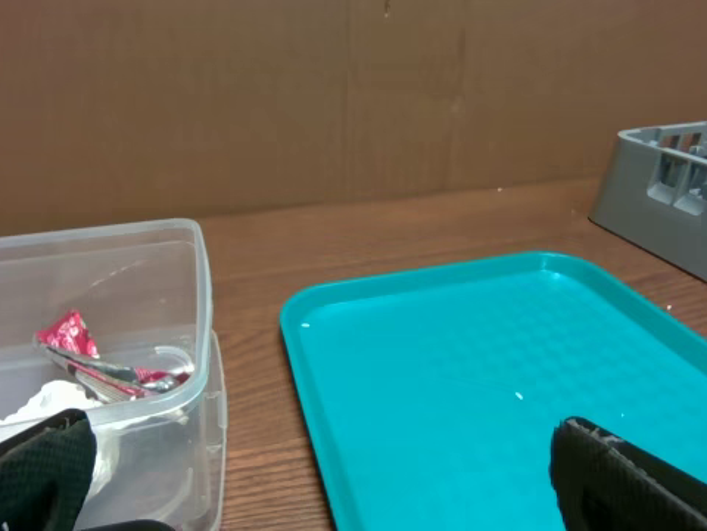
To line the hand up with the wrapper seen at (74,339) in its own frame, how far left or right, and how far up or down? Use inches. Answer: Move the gripper 7 inches left and 5 inches down.
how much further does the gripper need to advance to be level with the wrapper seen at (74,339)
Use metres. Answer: About 0.20 metres, forward only.
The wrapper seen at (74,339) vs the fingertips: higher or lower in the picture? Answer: The wrapper seen at (74,339) is higher in the picture.
